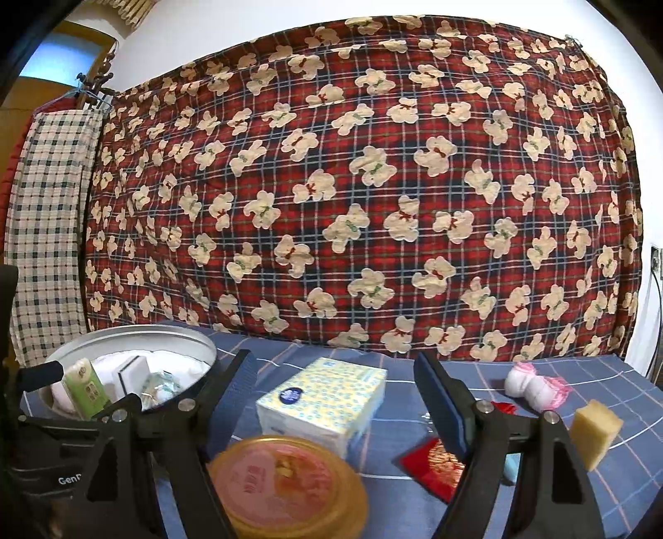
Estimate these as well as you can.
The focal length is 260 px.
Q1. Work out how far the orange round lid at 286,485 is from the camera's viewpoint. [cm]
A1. approx. 12.3 centimetres

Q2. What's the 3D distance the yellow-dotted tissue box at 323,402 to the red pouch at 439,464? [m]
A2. approx. 0.122 metres

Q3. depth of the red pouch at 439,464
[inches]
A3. approx. 6.2 inches

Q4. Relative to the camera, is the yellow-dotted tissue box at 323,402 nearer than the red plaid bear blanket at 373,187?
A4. yes

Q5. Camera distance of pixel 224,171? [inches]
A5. approx. 17.4 inches

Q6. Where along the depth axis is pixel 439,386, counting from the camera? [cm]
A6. approx. 8.6 centimetres

